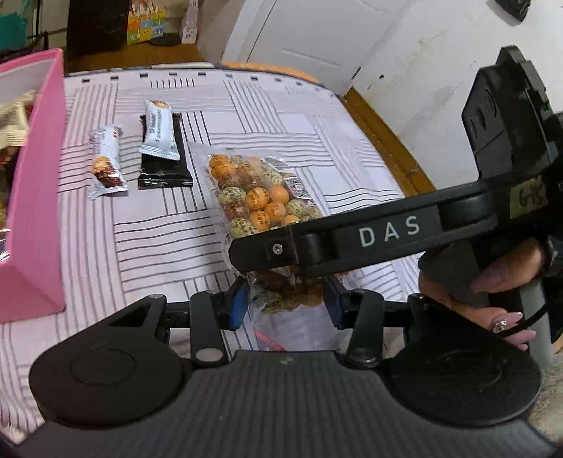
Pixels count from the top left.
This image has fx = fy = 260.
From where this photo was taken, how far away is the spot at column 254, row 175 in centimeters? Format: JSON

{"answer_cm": 17.7}

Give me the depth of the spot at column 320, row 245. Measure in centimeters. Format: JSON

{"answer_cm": 9.1}

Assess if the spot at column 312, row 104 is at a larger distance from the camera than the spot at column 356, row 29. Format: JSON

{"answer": false}

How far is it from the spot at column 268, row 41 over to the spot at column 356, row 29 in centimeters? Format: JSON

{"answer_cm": 56.4}

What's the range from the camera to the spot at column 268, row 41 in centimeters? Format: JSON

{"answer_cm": 113.2}

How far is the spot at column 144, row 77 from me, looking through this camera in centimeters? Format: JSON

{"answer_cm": 35.3}

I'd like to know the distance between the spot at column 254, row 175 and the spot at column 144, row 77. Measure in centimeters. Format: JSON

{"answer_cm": 35.1}

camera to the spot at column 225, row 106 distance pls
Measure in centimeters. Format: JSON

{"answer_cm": 37.8}

